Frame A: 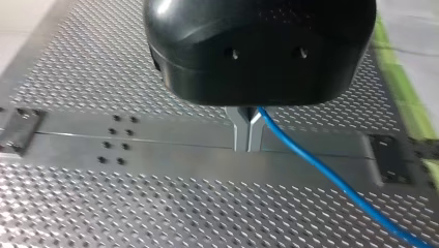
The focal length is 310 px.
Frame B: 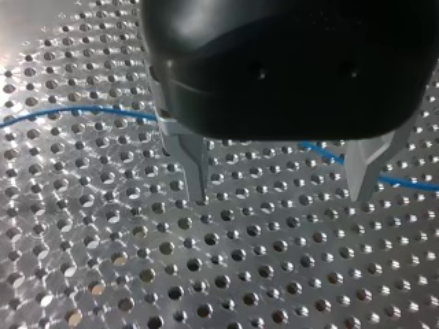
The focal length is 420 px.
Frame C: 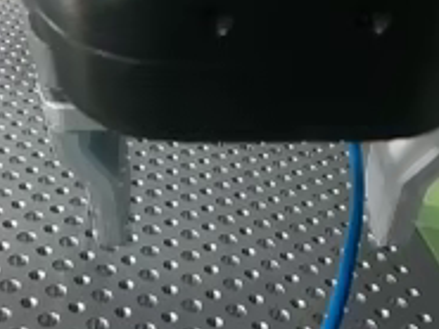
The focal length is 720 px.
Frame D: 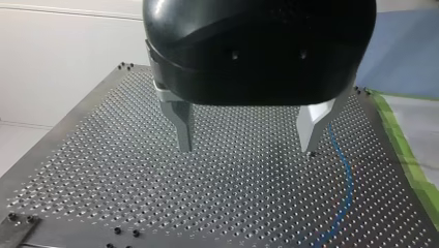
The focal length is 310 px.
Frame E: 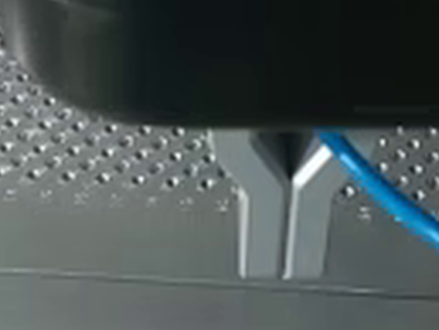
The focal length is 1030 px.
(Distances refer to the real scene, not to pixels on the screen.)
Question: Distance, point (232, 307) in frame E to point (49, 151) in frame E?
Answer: 15.3cm.

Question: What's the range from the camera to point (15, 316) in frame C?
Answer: 28.9cm.

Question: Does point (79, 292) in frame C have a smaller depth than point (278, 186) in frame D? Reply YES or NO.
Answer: YES.

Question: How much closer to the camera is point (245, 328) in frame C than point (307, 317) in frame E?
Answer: 22.0cm.

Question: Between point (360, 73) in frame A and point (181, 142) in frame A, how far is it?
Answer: 41.7cm.

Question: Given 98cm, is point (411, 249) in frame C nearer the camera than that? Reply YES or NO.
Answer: YES.

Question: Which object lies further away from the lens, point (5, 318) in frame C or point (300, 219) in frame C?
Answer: Point (300, 219) in frame C.

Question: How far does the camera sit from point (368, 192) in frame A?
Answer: 49.1cm.

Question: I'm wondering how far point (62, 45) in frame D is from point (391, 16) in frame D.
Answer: 152.2cm.

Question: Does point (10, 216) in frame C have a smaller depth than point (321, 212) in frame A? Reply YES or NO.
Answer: YES.

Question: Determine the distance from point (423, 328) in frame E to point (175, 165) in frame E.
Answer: 17.0cm.

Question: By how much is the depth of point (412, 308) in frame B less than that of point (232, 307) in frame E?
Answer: 27.2cm.

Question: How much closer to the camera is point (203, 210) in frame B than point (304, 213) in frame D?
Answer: 28.3cm.

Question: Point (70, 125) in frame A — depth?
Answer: 55.0cm.

